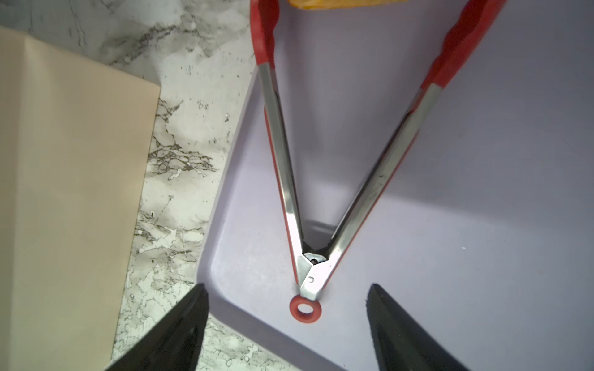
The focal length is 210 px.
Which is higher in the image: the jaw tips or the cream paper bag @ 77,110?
the cream paper bag @ 77,110
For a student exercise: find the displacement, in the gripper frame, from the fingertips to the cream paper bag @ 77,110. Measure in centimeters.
left: 13.0 centimetres, up: 6.7 centimetres, forward: 6.7 centimetres
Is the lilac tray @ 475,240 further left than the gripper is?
no
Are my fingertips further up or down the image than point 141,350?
up
